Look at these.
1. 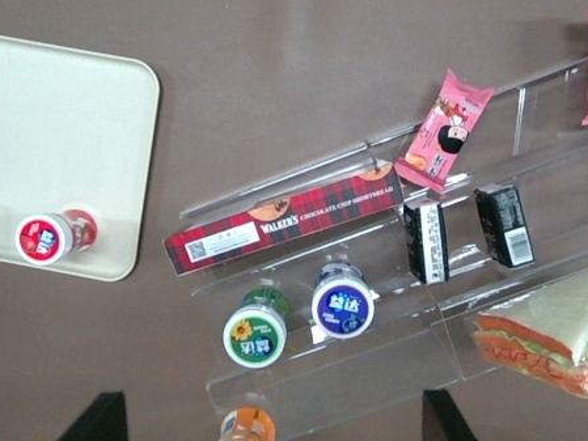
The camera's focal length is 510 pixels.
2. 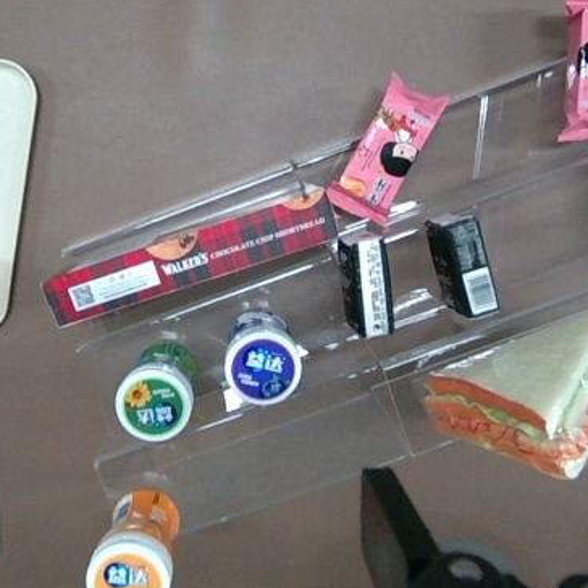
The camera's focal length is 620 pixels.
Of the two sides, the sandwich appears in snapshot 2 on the right.
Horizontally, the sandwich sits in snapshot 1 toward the right.
